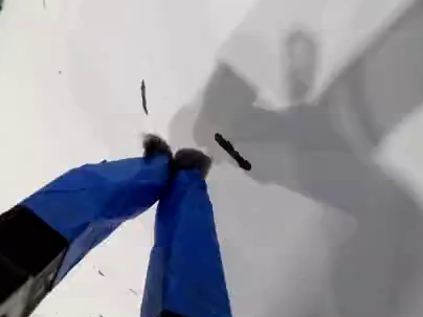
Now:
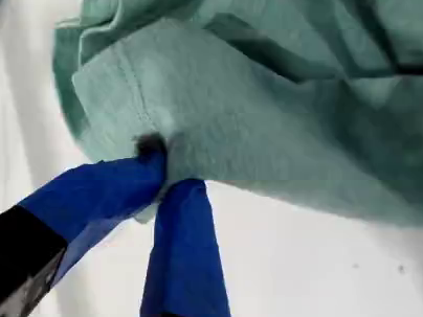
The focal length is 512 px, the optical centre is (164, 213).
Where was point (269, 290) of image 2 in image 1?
out of view
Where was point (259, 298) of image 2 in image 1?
out of view
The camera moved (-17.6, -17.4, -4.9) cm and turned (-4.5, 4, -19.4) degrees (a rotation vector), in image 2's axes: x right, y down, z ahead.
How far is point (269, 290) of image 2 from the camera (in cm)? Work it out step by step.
In image 1: out of view, so can't triangulate
Depth by eye: about 32.8 cm
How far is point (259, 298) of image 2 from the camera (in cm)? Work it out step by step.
In image 1: out of view, so can't triangulate
Depth by eye: about 33.5 cm
